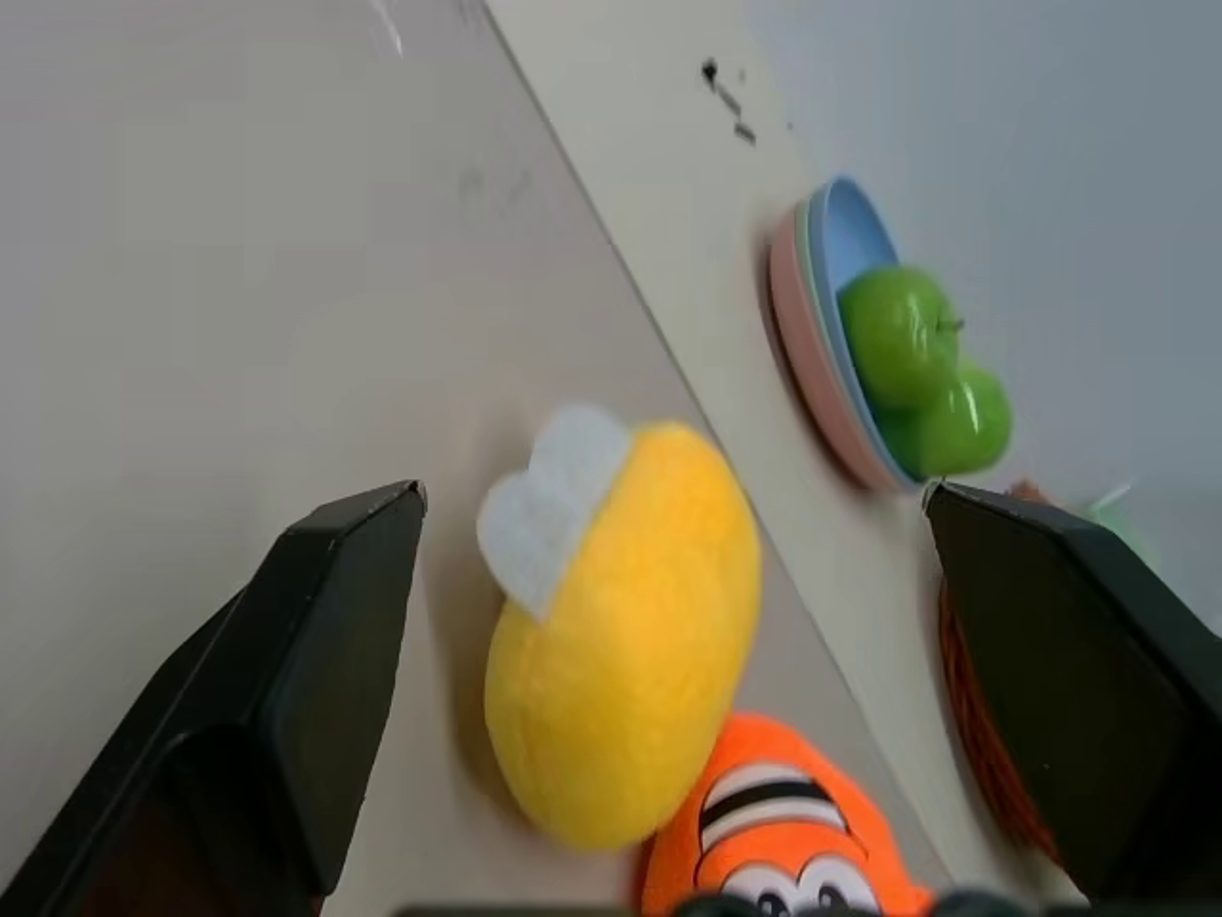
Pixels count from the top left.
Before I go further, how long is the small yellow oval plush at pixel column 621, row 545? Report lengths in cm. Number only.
9.4
